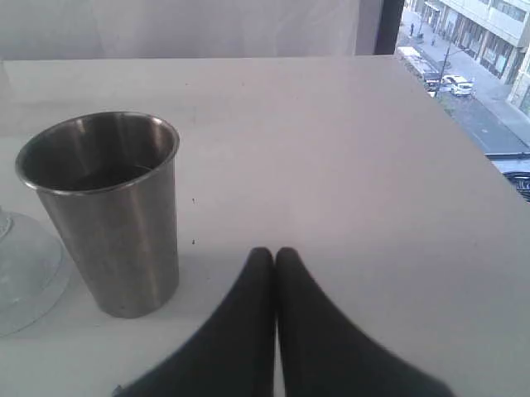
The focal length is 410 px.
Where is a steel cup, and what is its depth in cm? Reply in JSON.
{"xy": [108, 208], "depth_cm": 22.2}
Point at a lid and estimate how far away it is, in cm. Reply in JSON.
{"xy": [21, 265], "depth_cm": 29.5}
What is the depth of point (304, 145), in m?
0.500
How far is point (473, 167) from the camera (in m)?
0.468
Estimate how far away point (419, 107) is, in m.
0.592
